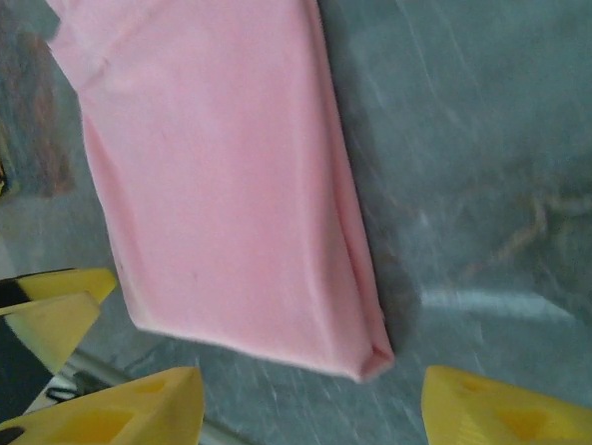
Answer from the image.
**Does the direction the gripper faces take it within 1 inch of the pink cloth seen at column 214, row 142? Answer yes or no.**
no

**Looking down the gripper's axis, how far ahead of the tips is the pink cloth? Roughly is fine. Spell it out.**
four inches

